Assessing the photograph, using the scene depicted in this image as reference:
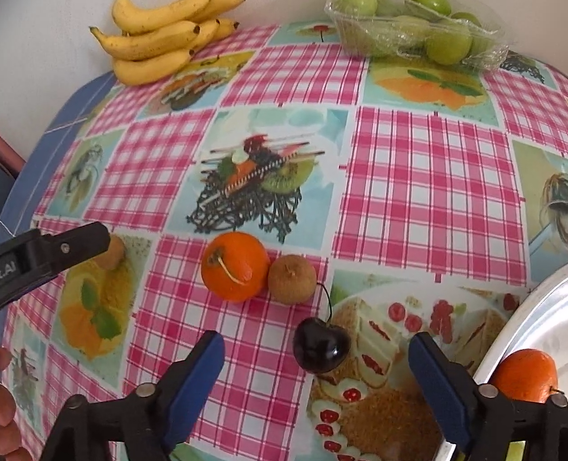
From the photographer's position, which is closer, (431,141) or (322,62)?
(431,141)

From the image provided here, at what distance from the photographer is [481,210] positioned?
14.1 centimetres

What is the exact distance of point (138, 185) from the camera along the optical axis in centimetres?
22.3

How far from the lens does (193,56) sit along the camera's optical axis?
11.72 inches

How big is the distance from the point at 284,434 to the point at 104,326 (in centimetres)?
15.5

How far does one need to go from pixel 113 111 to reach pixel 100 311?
11.58 inches

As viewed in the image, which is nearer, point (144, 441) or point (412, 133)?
point (144, 441)

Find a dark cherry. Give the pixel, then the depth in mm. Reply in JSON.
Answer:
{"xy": [321, 344], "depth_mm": 115}

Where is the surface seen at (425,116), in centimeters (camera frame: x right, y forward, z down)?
(10.5, 17.9, -9.1)

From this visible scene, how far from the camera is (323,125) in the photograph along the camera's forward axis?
19.6 centimetres

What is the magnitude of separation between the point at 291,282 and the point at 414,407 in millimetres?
91

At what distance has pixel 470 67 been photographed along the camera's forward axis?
19.1 cm

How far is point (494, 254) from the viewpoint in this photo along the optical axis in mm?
128

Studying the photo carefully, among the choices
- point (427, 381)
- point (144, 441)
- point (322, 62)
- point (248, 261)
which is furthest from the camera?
point (322, 62)

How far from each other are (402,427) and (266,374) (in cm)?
7.8

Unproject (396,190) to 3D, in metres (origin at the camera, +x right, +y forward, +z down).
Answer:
(0.069, 0.160, -0.026)

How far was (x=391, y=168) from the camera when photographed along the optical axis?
0.167 metres

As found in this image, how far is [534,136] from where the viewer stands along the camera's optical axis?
15.0 cm
